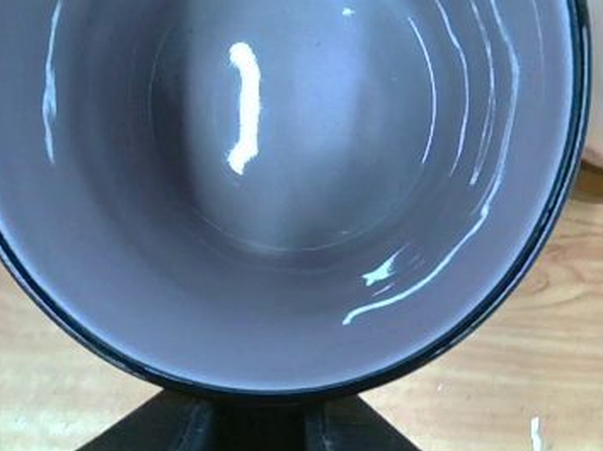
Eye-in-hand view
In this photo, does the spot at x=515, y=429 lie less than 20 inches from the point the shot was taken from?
Yes.
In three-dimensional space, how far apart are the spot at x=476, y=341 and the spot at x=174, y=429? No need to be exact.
8 inches.
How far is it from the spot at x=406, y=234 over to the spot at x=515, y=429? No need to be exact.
7 inches.
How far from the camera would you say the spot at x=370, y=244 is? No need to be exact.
5 inches.
